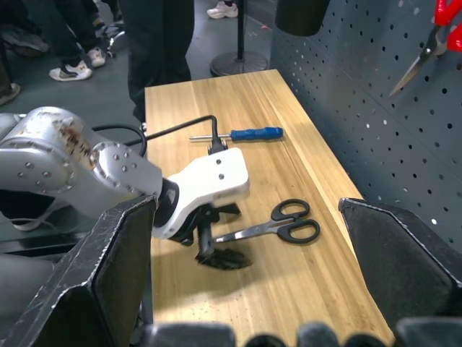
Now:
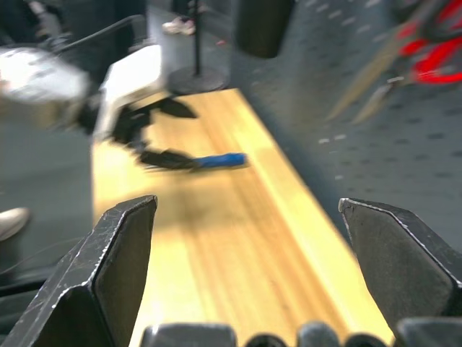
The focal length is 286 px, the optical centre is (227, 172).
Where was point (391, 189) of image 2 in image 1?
[420, 158]
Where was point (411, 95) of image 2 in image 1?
[444, 65]
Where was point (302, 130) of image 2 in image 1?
[338, 106]
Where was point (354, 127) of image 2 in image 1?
[387, 101]
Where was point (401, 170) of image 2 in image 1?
[430, 140]
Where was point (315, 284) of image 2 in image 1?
[340, 244]
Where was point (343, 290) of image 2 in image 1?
hidden
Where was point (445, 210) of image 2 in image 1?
out of view
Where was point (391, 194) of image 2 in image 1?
[420, 164]
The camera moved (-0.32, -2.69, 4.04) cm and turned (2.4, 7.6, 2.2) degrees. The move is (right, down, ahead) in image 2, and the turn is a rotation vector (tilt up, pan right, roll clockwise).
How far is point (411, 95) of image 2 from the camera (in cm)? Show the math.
Match in image 1: (444, 65)
Lens distortion: small
Corrected for the turn = (444, 65) rotated by (-2.4, -7.6, -2.2) degrees = (383, 80)
Parallax in x = 383 - 411 = -28 px
Pixels from centre = 383 - 227 = 156 px
Depth = (focal length * move right - pixels from centre * move ahead) / parallax = (286 * (-0.32) - 156 * 4.04) / (-28) = (-91.52 - 630.24) / (-28) = -721.76 / (-28) = 25.8 cm
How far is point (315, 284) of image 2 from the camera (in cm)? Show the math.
Match in image 1: (340, 244)
Lens distortion: small
Corrected for the turn = (340, 244) rotated by (-2.4, -7.6, -2.2) degrees = (302, 250)
Parallax in y = 250 - 284 = -34 px
Pixels from centre = 250 - 172 = 78 px
Depth = (focal length * move down - pixels from centre * move ahead) / parallax = (286 * (-2.69) - 78 * 4.04) / (-34) = (-769.34 - 315.12) / (-34) = -1084.46 / (-34) = 31.9 cm
